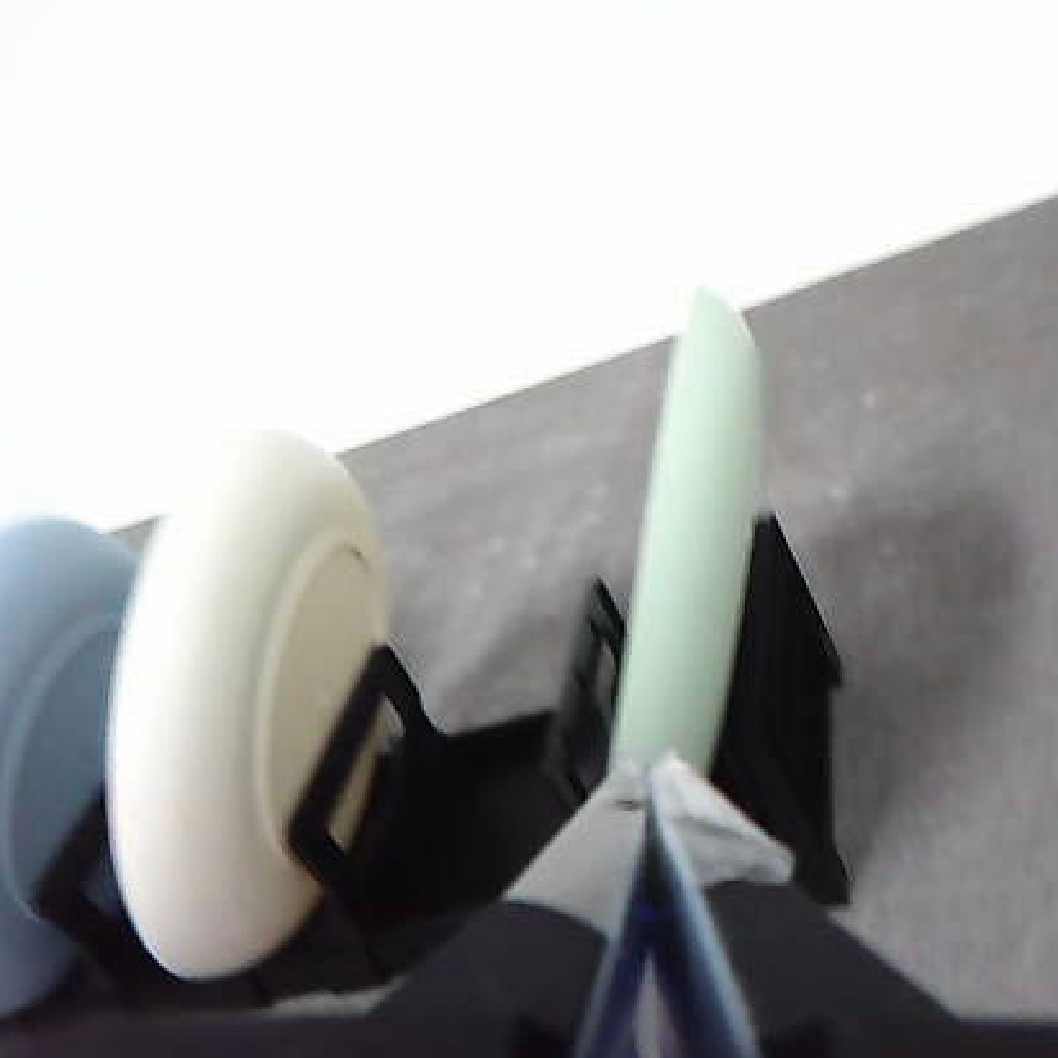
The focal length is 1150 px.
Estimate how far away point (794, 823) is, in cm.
36.1
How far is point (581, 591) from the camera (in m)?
0.602
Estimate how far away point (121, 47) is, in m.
0.762
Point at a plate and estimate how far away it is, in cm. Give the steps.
Pixel: (258, 604)
Endpoints: (167, 967), (303, 443)
Span in the image = √((303 - 167)² + (967 - 443)²) = 541 px
True span ≈ 18.1 cm
Distance from the camera = focal length · true span / span in the image = 1150 · 18.1 / 541 = 38.5 cm
